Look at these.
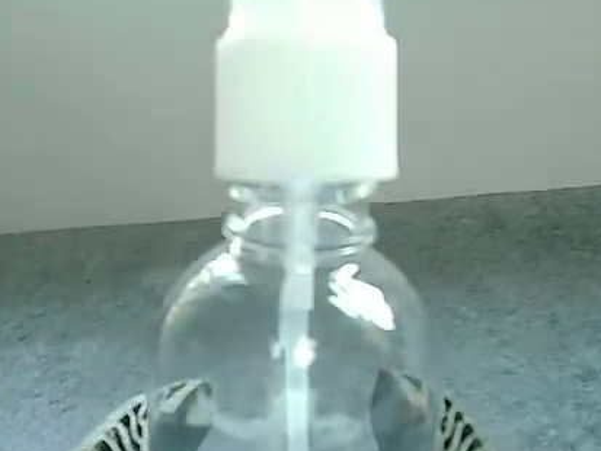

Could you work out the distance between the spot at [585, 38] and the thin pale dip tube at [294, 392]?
approximately 33.6 cm
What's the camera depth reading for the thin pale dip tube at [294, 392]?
approximately 11.5 cm
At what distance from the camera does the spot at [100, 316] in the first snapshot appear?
approximately 42.7 cm
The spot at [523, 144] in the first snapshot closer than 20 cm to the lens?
no
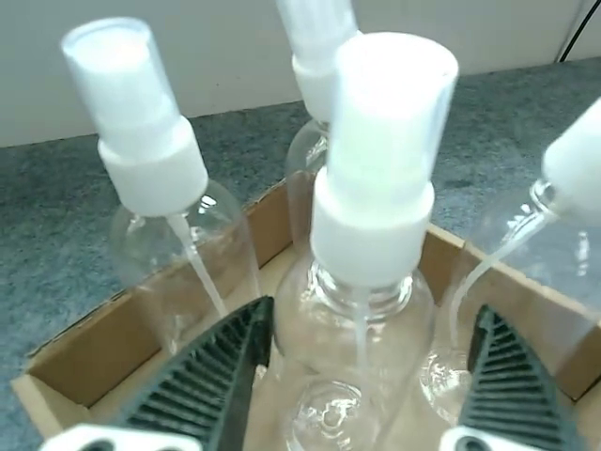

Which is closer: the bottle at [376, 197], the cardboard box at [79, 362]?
the bottle
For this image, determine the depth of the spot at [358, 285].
approximately 8.3 cm
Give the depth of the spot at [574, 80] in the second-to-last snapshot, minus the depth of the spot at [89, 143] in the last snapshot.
8.3 cm
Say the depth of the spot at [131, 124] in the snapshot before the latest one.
approximately 51.1 cm
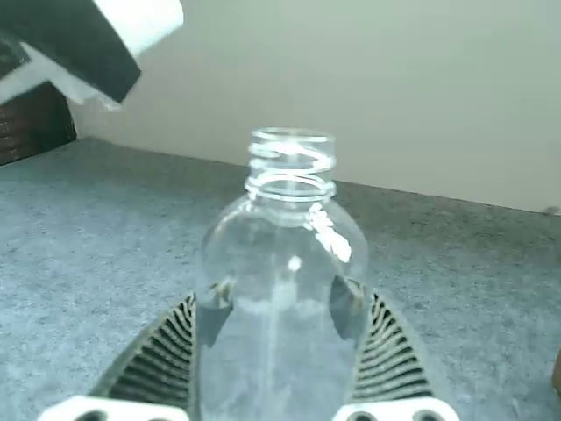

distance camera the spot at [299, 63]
approximately 45.1 cm
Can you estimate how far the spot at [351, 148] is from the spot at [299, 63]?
approximately 11.3 cm
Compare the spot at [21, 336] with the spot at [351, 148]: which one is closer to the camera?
the spot at [21, 336]
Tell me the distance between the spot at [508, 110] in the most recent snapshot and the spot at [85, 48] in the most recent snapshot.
approximately 38.0 cm
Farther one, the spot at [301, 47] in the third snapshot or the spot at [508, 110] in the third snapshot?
the spot at [301, 47] in the third snapshot
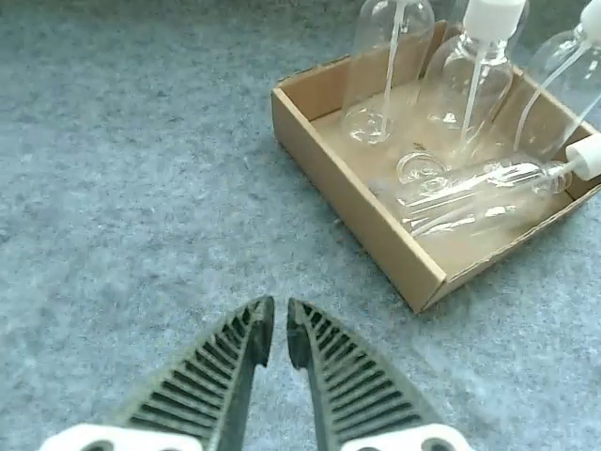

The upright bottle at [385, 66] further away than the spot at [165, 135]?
no
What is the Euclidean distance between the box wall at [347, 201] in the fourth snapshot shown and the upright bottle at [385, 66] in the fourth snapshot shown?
approximately 8.0 cm
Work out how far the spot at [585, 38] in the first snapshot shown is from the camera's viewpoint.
approximately 37.7 cm
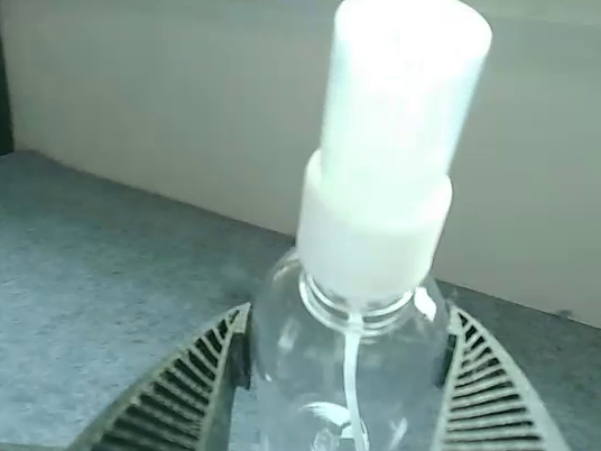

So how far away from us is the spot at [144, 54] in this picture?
approximately 56.7 cm
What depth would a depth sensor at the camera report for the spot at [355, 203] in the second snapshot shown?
approximately 7.0 cm
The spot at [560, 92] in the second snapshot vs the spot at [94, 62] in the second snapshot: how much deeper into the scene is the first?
approximately 25.8 cm
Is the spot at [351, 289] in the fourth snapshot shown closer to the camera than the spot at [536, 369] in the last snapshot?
yes
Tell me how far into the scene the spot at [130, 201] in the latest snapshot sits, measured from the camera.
approximately 60.7 cm
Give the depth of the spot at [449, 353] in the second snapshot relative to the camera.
approximately 18.3 cm
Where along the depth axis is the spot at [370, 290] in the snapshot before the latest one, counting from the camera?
approximately 23.4 cm
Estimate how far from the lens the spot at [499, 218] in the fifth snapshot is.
approximately 43.8 cm
